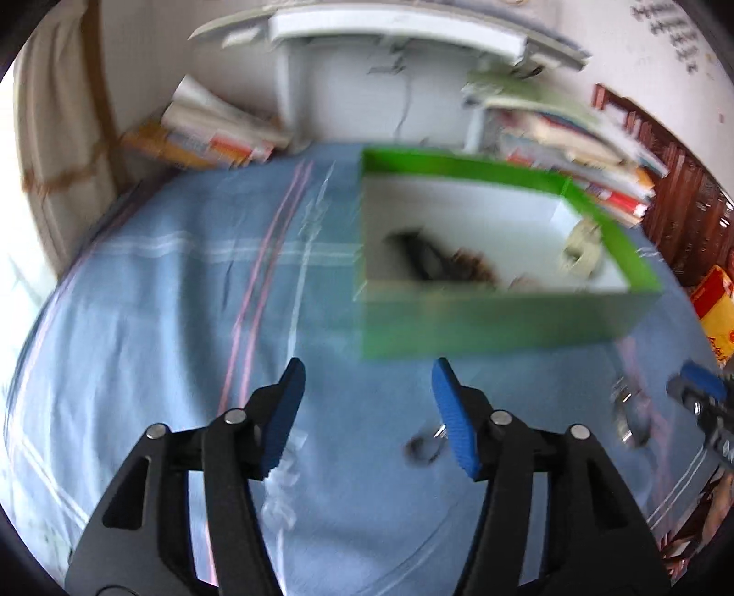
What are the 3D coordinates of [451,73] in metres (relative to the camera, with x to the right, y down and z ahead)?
(0.163, -0.421, 0.409)

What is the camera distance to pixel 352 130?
0.52 m

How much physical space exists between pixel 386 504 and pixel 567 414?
0.15m

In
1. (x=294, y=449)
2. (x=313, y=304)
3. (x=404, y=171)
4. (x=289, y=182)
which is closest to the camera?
(x=294, y=449)

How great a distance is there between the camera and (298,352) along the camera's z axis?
0.20 meters

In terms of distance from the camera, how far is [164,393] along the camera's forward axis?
163 mm

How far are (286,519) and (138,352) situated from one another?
0.18 m

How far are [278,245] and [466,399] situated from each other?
0.788ft

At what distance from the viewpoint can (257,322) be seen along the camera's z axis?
21.2cm

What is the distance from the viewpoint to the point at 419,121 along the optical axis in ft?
1.64

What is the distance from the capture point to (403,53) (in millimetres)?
379

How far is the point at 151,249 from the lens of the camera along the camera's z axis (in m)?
0.27

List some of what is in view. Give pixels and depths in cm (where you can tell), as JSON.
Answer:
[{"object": "green box", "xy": [481, 321], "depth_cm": 15.9}, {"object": "pale bangle", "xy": [579, 250]}, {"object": "white shelf", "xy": [394, 27]}]

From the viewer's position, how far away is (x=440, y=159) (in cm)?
27.9

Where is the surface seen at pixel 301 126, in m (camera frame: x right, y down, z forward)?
(-0.134, -0.339, 0.501)

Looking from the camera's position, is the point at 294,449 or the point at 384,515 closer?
the point at 384,515

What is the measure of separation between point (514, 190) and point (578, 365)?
8.74 inches

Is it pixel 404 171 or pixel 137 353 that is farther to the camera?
pixel 404 171
